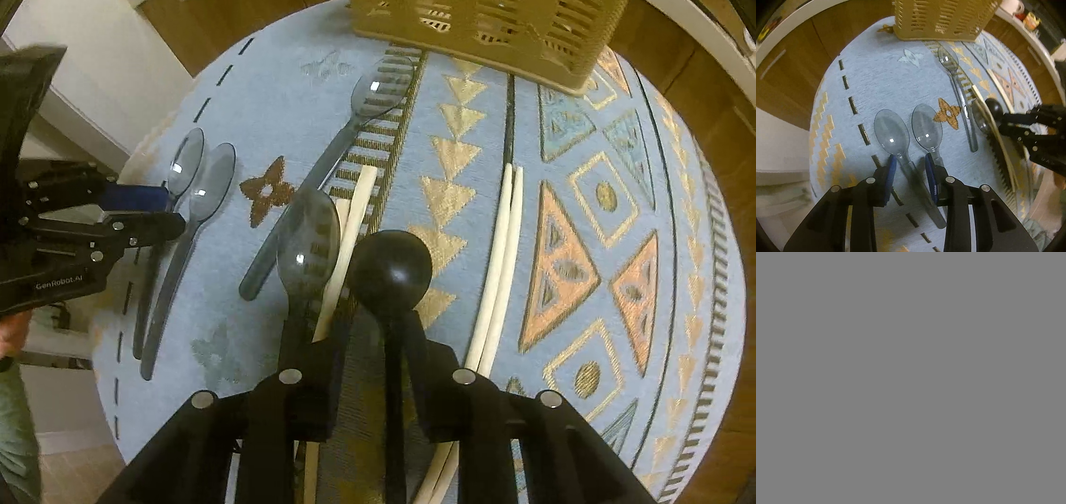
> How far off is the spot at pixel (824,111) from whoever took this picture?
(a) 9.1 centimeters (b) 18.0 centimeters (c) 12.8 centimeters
c
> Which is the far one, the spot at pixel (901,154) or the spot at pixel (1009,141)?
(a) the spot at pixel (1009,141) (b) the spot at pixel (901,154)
a
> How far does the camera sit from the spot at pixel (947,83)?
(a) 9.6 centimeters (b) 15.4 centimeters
b
